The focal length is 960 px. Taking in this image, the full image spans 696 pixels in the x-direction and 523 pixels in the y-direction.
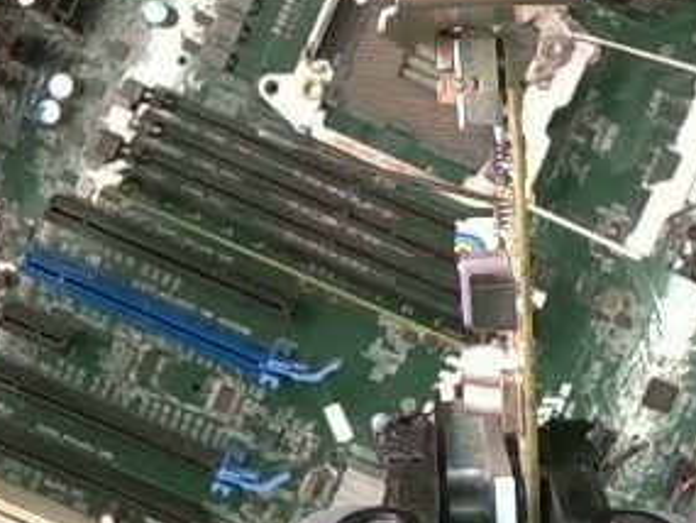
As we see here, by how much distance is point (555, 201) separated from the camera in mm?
330

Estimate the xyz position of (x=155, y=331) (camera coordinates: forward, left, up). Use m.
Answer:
(0.342, 0.066, -0.023)

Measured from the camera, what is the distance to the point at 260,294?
336 millimetres

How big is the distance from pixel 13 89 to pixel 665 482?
266 millimetres

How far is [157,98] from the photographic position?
32.4cm

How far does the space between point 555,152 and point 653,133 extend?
1.38 inches

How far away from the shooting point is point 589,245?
1.087ft

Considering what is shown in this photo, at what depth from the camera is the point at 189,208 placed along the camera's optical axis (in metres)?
0.335

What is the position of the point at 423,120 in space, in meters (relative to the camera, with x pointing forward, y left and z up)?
(0.327, -0.026, 0.048)

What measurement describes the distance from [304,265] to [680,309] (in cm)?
13.2

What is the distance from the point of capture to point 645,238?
0.930ft

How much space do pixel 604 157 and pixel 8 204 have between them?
20.7 cm

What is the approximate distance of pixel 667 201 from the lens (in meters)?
0.280

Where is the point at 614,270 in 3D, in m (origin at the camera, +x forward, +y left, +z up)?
(0.332, -0.093, -0.003)

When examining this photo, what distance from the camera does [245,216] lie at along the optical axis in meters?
0.335

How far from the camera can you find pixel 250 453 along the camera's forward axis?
349 millimetres

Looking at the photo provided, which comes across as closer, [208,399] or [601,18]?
[601,18]

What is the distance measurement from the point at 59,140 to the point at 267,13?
84 millimetres

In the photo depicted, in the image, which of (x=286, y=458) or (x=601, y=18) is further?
(x=286, y=458)
